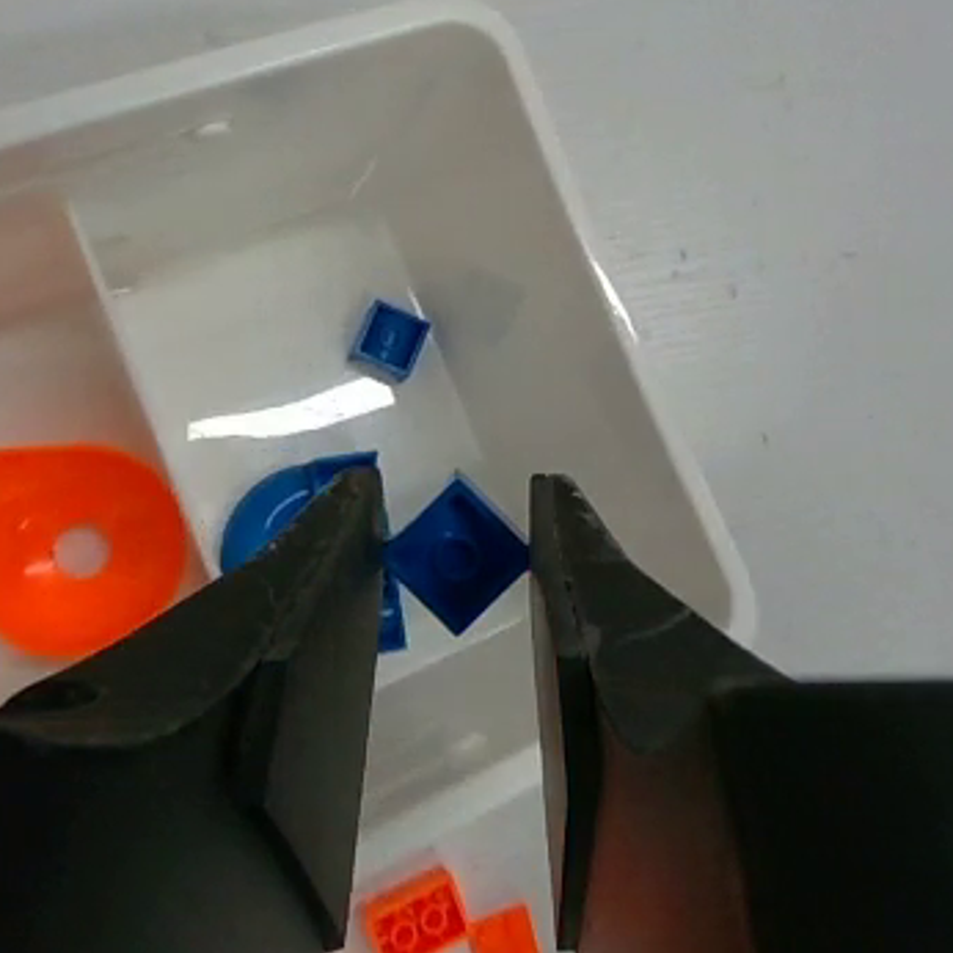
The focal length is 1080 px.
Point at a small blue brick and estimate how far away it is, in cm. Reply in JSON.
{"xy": [389, 342], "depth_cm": 28.1}
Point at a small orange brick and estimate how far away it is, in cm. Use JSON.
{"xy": [505, 948], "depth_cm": 27.1}
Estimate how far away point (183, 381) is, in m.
0.271
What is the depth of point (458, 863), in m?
0.274
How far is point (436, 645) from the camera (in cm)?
28.1
